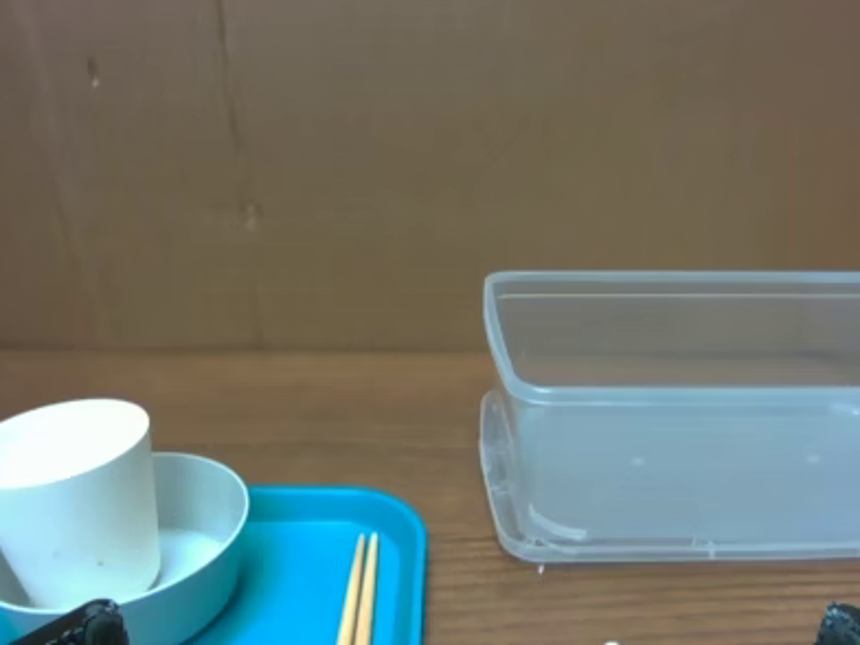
If this photo were printed across a two-page spread, which page would the cup be on, left or right?
A: left
B: right
A
If the bowl near [202, 494] were knocked straight sideways toward the closer of the photo's left and right edges, which edge would it head for, left or right?
A: left
B: right
A
